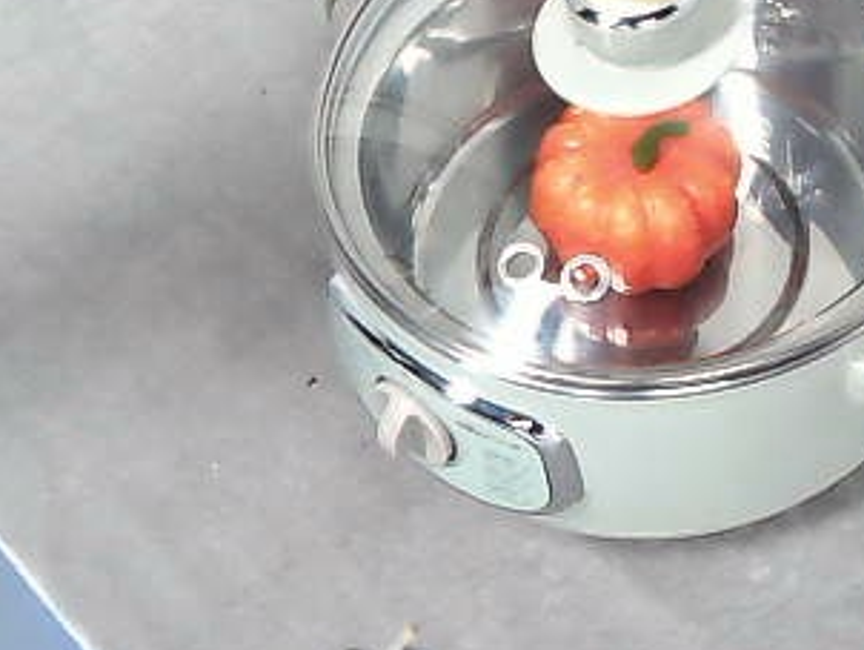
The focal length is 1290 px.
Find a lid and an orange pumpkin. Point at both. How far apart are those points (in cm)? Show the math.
Lid: pixel (773, 44), depth: about 51.6 cm
Orange pumpkin: pixel (633, 193), depth: about 47.8 cm
Gap in the image plane: about 9.1 cm
Depth gap = 51.6 - 47.8 = 3.8 cm
Straight-line distance = sqrt(gap in the image plane^2 + depth gap^2) = sqrt(9.1^2 + 3.8^2) = 9.9 cm
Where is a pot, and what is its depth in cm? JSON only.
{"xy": [462, 382], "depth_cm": 43.7}
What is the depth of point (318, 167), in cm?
47.1
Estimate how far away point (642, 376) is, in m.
0.408
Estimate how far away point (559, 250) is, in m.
0.505
